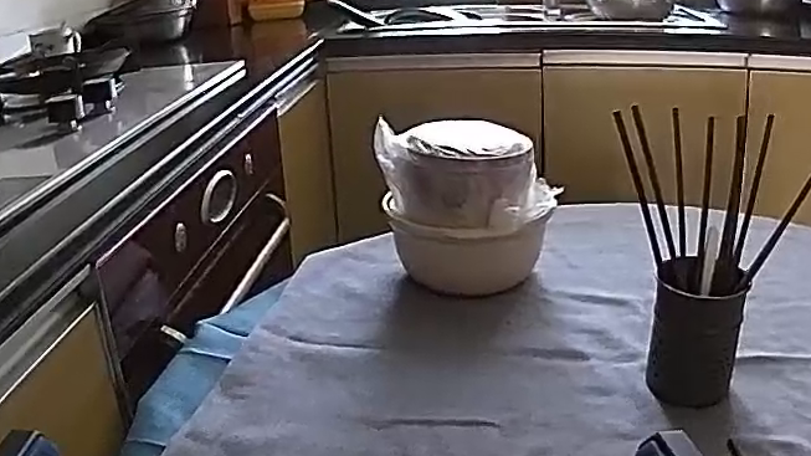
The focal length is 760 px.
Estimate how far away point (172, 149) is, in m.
0.778
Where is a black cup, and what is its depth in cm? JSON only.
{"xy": [691, 351], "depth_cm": 54.7}
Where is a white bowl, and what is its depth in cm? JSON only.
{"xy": [450, 260], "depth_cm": 75.7}
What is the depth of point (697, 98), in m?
1.368
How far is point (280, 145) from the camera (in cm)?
117.5
